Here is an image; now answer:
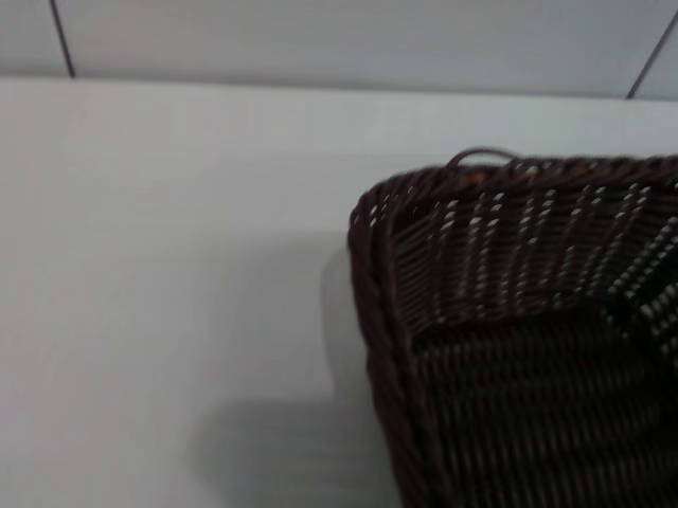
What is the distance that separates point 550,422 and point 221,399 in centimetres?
18.3

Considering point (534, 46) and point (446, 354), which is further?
point (534, 46)

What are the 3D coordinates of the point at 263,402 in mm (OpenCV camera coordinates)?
(-37, 80, 353)

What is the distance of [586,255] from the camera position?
376 millimetres

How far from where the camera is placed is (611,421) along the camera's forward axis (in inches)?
14.45

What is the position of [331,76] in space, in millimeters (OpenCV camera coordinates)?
(-1, -148, 529)

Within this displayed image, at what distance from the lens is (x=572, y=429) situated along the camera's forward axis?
1.189 ft

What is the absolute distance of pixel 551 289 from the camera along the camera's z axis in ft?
1.296

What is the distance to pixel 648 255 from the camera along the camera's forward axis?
382 millimetres

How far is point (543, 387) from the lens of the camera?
375 mm

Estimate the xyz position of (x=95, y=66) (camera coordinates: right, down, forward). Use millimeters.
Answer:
(-181, -147, 500)

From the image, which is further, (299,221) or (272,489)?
(299,221)

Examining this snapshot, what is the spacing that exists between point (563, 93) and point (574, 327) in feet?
0.824

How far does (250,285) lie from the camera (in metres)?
0.399

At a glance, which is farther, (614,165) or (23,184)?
(23,184)

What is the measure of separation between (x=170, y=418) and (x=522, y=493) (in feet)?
0.619

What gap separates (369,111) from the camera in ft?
1.700

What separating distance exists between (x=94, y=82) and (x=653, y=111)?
462 millimetres

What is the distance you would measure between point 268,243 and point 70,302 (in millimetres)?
124

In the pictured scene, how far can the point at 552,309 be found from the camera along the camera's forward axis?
407mm

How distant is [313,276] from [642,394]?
0.206 m
